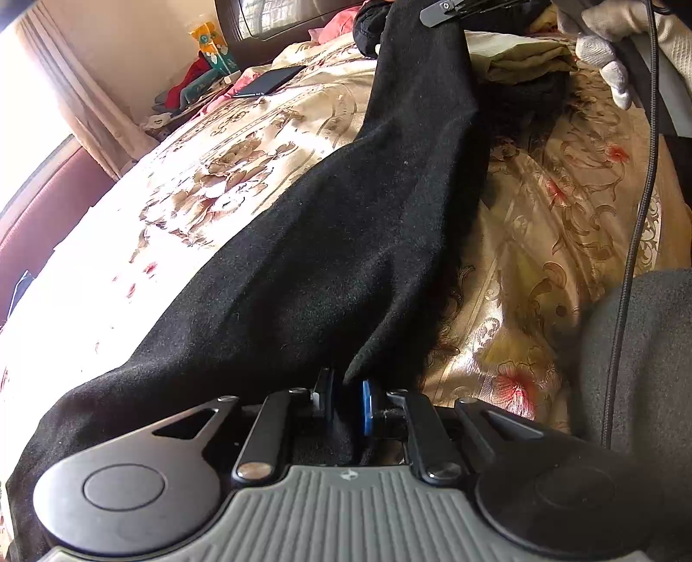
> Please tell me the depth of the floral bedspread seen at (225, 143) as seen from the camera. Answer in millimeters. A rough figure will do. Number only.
495
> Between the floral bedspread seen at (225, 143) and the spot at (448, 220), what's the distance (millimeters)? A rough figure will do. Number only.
488
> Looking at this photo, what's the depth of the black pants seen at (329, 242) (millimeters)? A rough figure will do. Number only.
194
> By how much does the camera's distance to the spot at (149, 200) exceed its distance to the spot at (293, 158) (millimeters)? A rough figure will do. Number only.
129
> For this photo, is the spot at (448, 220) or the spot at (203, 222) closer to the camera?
spot at (448, 220)
